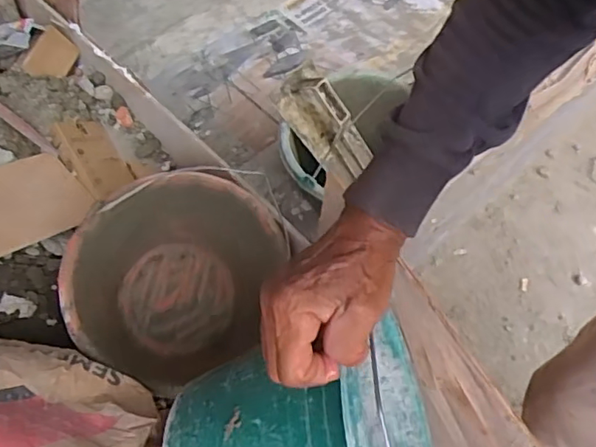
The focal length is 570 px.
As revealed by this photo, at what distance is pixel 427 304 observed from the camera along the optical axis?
1.828 ft

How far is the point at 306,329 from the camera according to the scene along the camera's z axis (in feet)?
1.12

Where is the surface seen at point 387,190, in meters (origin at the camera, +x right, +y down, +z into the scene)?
(0.057, -0.021, 0.359)

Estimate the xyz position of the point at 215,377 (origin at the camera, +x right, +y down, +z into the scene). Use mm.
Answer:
(-67, 123, 454)

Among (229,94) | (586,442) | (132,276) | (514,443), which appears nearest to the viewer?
(514,443)

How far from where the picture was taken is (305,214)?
1.03 m

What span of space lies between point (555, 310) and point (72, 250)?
0.90 meters

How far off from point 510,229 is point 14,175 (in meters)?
0.94

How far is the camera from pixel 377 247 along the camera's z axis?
0.35m

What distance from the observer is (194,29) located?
124.0 cm

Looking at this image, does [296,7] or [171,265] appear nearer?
[171,265]

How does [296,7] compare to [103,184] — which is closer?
[103,184]

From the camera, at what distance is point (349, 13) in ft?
4.23

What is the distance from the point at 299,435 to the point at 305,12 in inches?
43.64

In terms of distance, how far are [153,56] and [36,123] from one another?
0.50m

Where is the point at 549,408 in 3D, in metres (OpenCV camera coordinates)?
(0.259, 0.191, 0.583)

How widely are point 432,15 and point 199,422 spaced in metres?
1.12

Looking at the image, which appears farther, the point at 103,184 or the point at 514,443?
the point at 103,184

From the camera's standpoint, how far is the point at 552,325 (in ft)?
3.54

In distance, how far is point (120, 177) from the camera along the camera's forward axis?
77.5 cm

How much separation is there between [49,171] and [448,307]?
0.75 m

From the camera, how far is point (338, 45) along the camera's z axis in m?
1.23

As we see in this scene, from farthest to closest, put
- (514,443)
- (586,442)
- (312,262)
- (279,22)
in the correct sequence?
(279,22) → (586,442) → (514,443) → (312,262)
